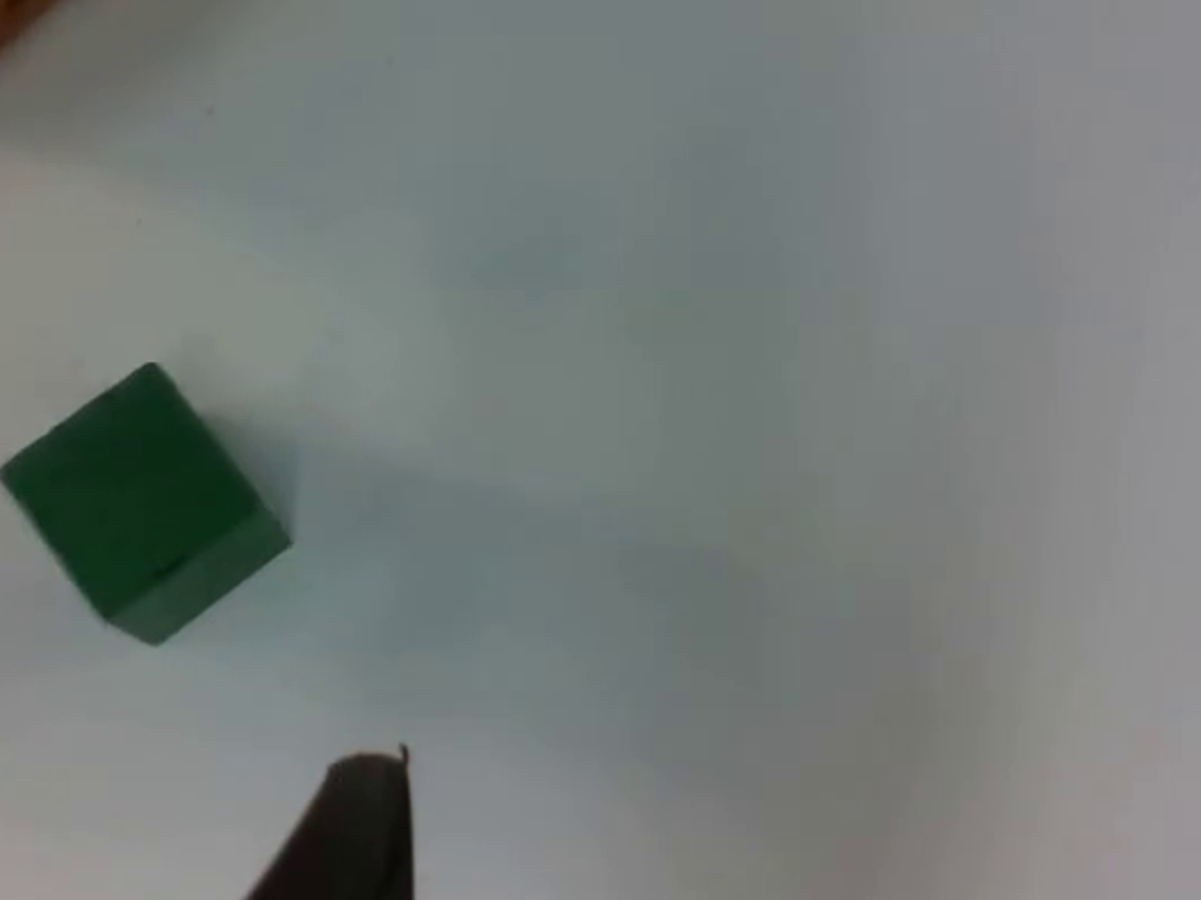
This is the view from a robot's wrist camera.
Query: Would you say the green cube is wider than 1 inch? Write 1 for yes and 0 for no.
Result: 1
Query: What distance is the green cube from the camera at, in inches? Tell me briefly.
Result: Roughly 13.4 inches from the viewpoint.
